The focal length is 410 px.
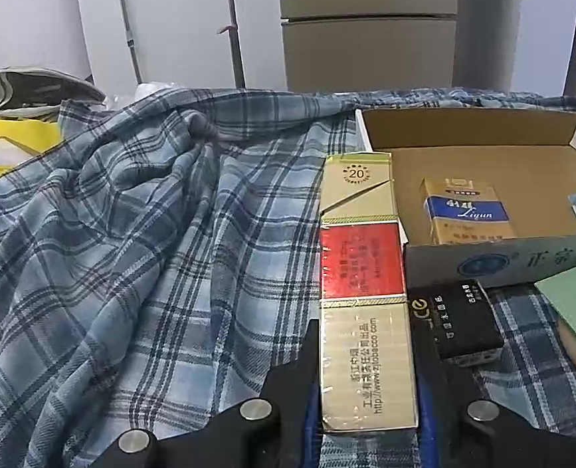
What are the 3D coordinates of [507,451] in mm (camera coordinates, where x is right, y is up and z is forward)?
(37, -39, 57)

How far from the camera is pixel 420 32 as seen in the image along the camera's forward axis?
1060mm

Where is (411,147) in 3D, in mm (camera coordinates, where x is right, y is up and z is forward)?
(112, 80, 356)

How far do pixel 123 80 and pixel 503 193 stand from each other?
5.846 ft

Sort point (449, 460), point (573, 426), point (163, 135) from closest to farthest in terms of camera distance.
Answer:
point (449, 460) → point (573, 426) → point (163, 135)

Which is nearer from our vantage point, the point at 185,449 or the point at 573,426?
the point at 185,449

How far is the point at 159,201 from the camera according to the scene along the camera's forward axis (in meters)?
0.283

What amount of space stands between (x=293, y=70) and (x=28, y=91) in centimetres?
84.1

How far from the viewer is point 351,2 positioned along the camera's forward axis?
3.349 ft

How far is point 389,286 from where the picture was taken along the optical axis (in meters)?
0.102

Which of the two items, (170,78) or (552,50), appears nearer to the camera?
(552,50)

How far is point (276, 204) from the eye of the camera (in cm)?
31.9

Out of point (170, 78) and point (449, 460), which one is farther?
point (170, 78)

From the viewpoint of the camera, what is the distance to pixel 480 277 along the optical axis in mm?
211

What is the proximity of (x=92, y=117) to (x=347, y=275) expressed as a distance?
391 millimetres

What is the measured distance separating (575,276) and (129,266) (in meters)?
0.265

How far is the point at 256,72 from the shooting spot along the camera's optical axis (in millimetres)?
1590

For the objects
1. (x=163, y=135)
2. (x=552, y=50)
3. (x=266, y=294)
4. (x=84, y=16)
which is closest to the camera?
(x=266, y=294)

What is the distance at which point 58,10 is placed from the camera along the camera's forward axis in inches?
90.09

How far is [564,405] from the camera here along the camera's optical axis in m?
0.154

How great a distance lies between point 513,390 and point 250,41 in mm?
1630

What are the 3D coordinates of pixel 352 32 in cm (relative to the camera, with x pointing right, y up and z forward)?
(16.7, 58.6, 107.5)

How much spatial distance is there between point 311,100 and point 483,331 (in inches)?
12.12
